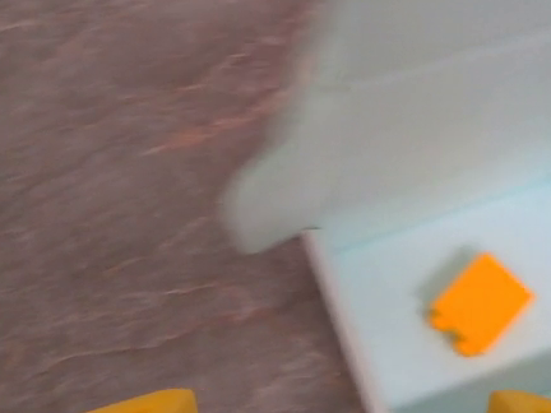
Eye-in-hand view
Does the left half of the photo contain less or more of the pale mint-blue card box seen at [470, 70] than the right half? less
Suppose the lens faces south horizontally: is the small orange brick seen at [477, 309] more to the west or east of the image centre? west
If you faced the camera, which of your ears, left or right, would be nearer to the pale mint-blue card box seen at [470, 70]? left
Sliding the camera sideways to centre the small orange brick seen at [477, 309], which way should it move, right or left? right
